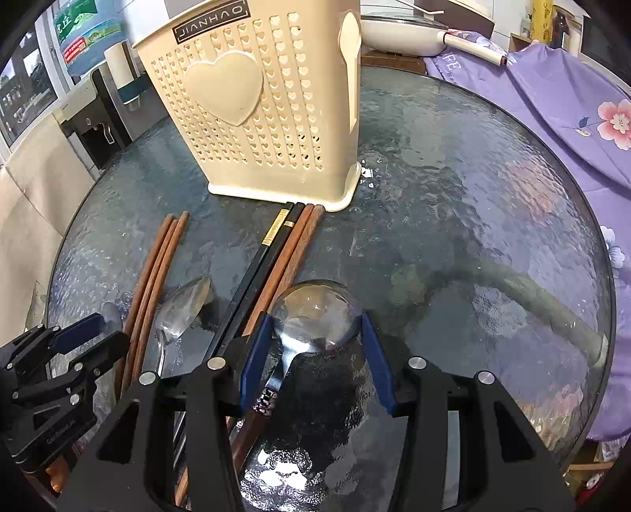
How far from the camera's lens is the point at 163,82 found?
0.352 feet

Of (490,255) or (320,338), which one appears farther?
(490,255)

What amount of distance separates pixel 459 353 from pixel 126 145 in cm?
102.5

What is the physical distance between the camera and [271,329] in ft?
0.37

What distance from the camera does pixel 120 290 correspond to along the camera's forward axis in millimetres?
161

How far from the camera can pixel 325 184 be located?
0.519 ft

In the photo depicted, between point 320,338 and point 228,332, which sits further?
point 228,332

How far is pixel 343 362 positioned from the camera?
0.391ft

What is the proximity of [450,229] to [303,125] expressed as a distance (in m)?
0.12

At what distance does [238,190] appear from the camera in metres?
0.19

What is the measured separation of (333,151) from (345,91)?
37mm

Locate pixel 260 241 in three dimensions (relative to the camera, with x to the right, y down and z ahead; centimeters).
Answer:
(-3.9, -0.9, 17.0)

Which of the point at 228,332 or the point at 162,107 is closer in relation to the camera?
the point at 228,332

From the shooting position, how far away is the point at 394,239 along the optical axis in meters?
0.16

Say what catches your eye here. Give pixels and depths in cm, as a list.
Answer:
- ladle (312, 315): 11.6 cm
- holder (260, 114): 12.1 cm

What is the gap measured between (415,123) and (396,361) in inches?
10.81

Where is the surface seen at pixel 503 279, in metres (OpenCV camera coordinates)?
(0.130, 0.018, 0.130)

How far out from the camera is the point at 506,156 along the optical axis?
0.669 feet
